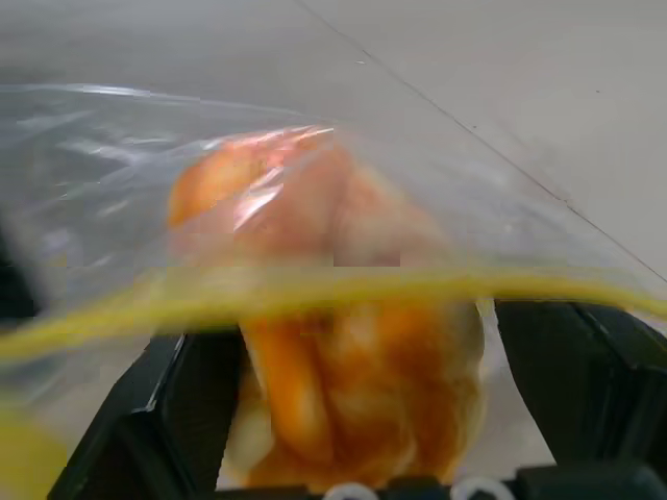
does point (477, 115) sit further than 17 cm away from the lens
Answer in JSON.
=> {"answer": true}
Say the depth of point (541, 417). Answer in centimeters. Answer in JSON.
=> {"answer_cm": 7.5}
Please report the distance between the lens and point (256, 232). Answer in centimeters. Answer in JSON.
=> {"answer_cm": 8.7}
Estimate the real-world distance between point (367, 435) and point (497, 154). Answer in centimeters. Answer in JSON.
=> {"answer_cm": 16.2}
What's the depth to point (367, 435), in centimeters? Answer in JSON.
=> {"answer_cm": 7.8}
